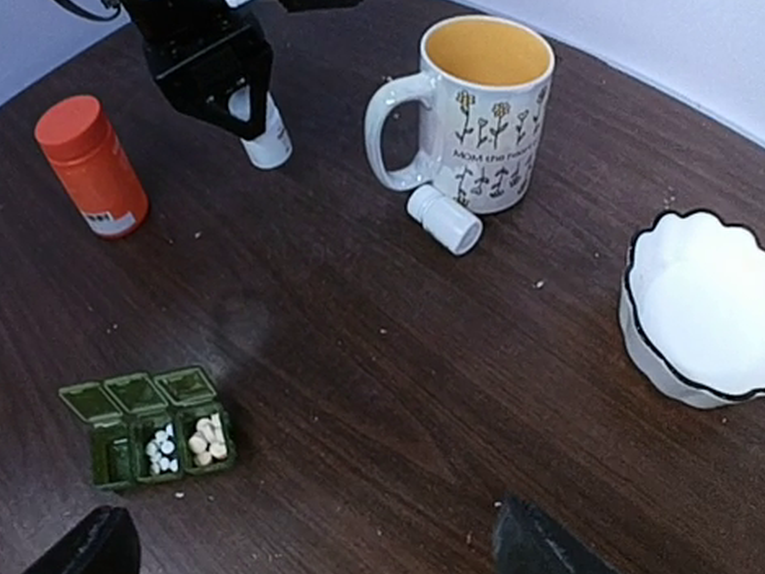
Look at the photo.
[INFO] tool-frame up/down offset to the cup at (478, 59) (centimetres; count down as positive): -6
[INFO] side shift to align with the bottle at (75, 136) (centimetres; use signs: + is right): -16
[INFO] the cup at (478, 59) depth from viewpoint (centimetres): 37
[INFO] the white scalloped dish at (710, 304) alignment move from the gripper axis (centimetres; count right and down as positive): [28, 8]
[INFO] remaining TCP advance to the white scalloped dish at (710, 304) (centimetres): 21
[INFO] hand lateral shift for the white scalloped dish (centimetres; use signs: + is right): 28
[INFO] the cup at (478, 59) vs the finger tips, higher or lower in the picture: higher
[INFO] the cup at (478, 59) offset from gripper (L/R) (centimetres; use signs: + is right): 12
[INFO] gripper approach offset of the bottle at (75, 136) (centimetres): 28
